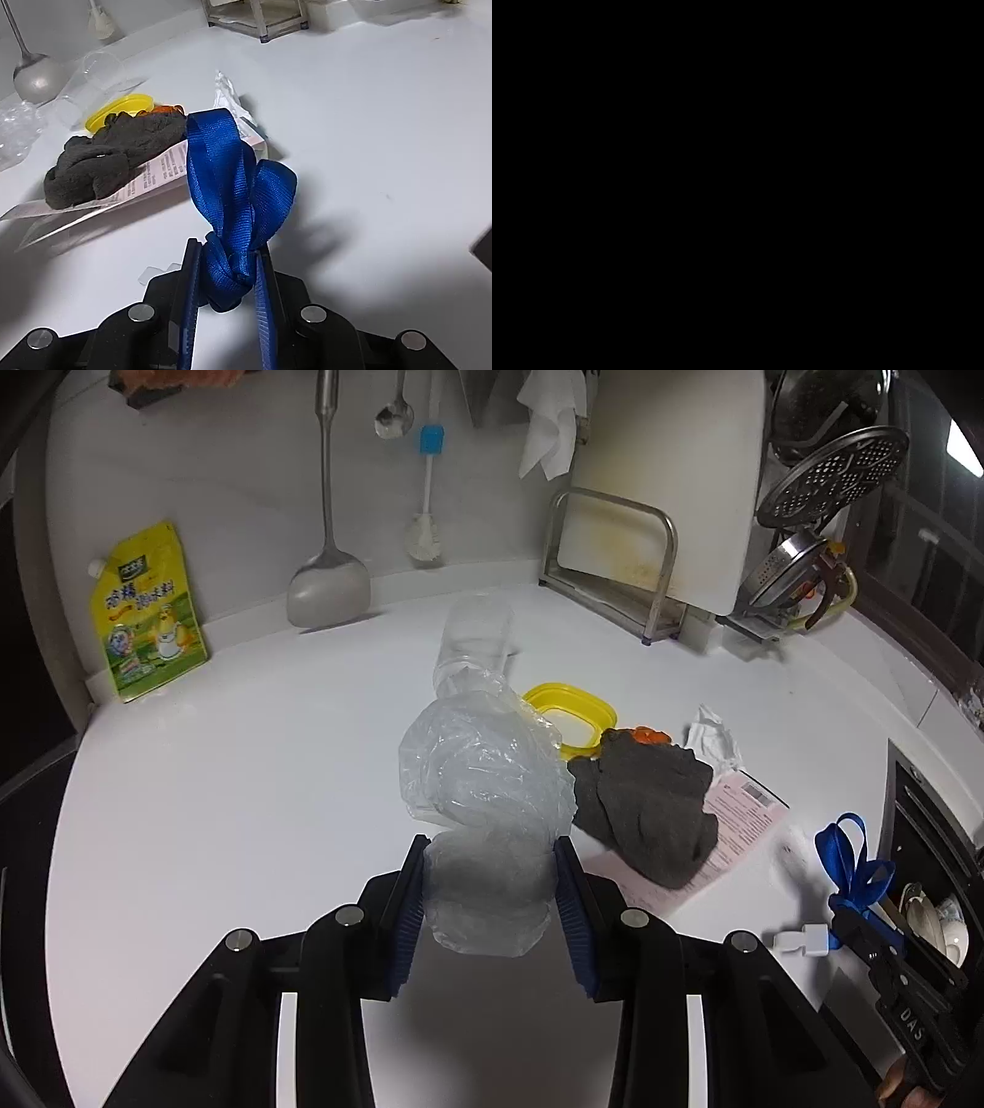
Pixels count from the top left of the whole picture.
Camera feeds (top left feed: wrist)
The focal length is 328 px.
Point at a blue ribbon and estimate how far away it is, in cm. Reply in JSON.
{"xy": [235, 179], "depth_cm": 11.7}
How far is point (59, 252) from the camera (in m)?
0.207
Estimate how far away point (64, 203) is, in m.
0.181
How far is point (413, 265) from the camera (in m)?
0.134
